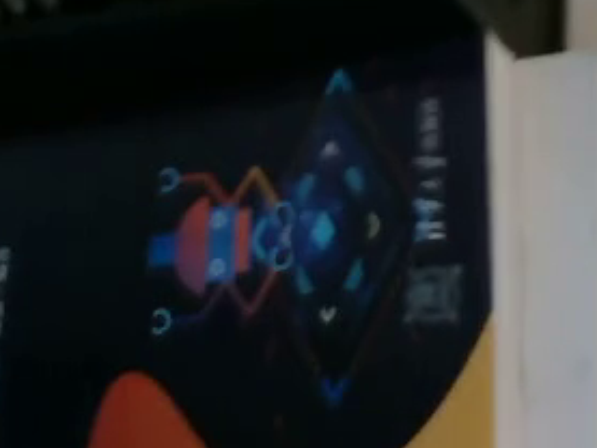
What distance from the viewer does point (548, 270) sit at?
307mm

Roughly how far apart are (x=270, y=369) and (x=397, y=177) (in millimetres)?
57

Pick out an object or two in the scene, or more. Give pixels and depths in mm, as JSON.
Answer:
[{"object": "book", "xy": [126, 421], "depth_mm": 340}]

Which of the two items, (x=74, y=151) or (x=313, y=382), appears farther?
(x=74, y=151)

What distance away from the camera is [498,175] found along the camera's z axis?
31.6cm

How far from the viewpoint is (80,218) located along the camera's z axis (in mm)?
370

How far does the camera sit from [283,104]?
0.349 meters

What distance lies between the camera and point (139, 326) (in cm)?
34.8

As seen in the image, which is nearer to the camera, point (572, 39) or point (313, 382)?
point (313, 382)

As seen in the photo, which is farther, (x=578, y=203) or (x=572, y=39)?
(x=572, y=39)

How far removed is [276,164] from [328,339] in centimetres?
5.2

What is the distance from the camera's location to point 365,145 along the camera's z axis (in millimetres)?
331

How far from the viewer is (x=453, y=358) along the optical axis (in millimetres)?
301

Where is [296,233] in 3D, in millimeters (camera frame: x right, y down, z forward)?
(-1, 2, 334)

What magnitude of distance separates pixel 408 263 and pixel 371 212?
0.018 meters

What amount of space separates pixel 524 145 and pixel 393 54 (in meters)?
0.042

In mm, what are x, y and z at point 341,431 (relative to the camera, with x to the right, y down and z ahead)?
(10, 49, 309)

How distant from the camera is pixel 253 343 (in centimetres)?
32.9
